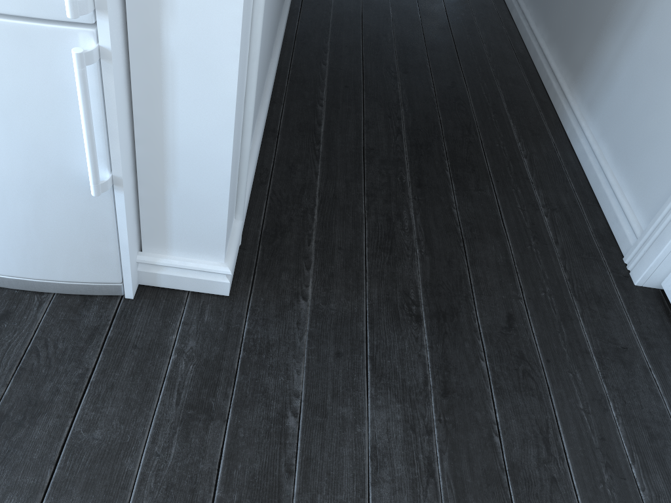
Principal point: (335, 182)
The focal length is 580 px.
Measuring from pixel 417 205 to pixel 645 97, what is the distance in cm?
94

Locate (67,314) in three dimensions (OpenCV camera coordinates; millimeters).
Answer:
(-709, 347, 1525)

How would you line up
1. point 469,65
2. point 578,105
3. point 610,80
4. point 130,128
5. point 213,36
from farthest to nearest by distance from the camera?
point 469,65
point 578,105
point 610,80
point 130,128
point 213,36

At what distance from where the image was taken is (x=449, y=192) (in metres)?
2.18

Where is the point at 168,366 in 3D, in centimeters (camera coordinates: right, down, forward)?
(-43, 47, 148)

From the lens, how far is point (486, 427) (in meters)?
1.49

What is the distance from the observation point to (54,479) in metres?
1.23

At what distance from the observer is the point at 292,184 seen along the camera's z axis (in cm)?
206

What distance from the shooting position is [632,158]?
7.07 feet

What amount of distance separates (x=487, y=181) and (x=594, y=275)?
526mm

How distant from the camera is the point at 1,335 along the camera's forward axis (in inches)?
57.0

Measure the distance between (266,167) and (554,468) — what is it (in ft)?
4.24

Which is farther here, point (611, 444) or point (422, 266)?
point (422, 266)

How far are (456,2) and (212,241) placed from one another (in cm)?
266

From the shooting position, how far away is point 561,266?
199 centimetres

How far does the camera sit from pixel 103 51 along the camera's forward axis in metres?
1.10

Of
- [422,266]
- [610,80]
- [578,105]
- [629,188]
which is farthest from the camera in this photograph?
[578,105]

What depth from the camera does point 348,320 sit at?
1.67 meters

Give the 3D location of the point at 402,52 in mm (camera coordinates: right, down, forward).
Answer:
(347, -675, 2977)

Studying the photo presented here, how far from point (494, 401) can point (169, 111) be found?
1125mm

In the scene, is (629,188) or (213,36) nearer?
(213,36)

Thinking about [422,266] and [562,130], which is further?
[562,130]

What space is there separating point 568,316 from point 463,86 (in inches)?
52.7
